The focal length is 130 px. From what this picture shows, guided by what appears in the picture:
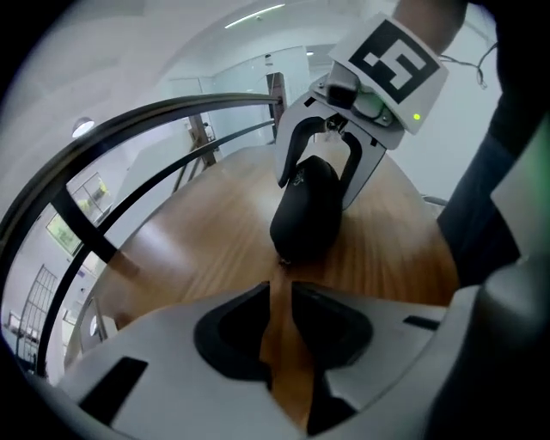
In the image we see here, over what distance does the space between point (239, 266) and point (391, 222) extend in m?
0.199

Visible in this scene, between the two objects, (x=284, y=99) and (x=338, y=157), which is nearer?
(x=338, y=157)

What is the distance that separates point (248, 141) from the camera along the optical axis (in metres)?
3.040

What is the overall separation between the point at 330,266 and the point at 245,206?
0.529 ft

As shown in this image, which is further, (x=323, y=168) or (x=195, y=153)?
(x=195, y=153)

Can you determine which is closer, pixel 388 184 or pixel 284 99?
pixel 388 184

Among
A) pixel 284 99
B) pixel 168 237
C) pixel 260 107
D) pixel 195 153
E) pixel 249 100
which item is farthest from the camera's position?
pixel 260 107

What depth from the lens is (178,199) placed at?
305 millimetres

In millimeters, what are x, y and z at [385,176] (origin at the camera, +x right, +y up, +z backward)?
(231, 92, -220)

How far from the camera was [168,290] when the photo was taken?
0.122 meters

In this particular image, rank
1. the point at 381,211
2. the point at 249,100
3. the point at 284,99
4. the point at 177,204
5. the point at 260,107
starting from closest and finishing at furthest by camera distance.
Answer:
the point at 381,211
the point at 177,204
the point at 249,100
the point at 284,99
the point at 260,107

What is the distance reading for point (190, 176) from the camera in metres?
1.702

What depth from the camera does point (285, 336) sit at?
81mm

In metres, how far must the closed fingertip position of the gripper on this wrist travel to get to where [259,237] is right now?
0.067

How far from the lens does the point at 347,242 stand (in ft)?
0.436

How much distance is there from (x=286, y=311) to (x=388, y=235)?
5.60 inches

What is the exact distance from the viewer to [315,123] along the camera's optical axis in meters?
0.127

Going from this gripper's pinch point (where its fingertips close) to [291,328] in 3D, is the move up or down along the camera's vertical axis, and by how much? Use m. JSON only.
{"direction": "down", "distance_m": 0.033}

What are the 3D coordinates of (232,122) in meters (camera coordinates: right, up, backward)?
(-1.179, 2.633, -2.927)

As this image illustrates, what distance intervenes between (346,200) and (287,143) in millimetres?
99

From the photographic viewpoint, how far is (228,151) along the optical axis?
10.678ft

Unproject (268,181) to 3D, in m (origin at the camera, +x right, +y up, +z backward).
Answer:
(-0.016, 0.082, -0.273)

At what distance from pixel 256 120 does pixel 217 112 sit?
1170mm

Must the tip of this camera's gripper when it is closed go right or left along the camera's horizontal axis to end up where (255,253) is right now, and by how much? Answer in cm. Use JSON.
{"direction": "left", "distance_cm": 3.2}

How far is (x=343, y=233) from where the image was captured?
14.3 cm

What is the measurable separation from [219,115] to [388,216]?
427.3cm

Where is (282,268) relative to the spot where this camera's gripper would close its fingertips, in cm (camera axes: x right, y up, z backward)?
(-0.2, 0.4, -1.7)
